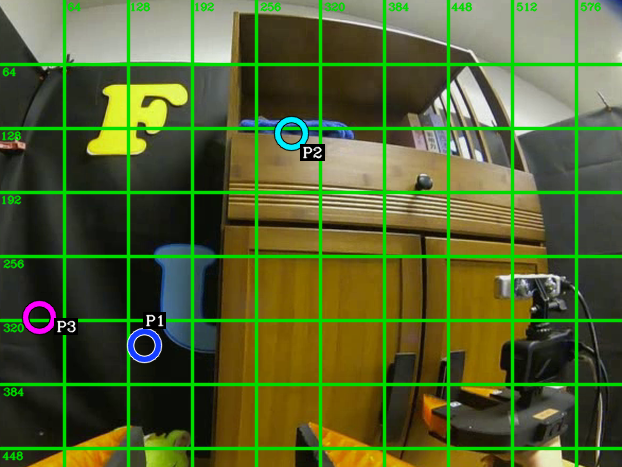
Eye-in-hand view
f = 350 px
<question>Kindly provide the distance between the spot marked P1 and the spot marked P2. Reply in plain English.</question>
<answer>It's about 27.6 in.</answer>
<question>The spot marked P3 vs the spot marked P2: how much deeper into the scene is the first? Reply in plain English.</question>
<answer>It's 3.9 in farther away.</answer>
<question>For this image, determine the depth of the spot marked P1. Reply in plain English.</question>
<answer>Looks like 30.4 in.</answer>
